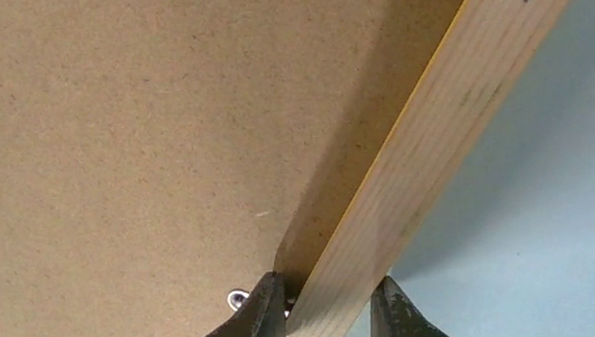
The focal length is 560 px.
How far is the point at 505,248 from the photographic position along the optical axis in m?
0.14

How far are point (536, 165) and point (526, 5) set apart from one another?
0.04 meters

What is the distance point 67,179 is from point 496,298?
0.404 feet

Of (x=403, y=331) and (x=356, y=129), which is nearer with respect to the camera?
(x=403, y=331)

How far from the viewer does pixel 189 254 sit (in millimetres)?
160

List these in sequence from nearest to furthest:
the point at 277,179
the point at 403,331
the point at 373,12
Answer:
the point at 403,331
the point at 373,12
the point at 277,179

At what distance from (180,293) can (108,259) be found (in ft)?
0.08

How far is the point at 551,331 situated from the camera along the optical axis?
14.3 centimetres

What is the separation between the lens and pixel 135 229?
0.534 ft

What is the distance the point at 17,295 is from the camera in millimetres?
190

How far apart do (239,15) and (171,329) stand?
0.10 m

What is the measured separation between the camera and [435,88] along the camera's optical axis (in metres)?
0.12

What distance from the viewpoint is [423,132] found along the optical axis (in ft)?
0.39

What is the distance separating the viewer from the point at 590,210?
0.415 feet

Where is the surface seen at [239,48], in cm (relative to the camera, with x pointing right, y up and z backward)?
(-1.3, 2.7, -13.1)

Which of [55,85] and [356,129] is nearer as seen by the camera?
[356,129]

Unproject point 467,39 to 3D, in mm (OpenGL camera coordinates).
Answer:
(33, 25, -110)

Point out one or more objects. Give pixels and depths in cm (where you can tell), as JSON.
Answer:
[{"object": "backing board", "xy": [35, 114], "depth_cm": 15.6}, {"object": "small metal clip", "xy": [236, 298]}]
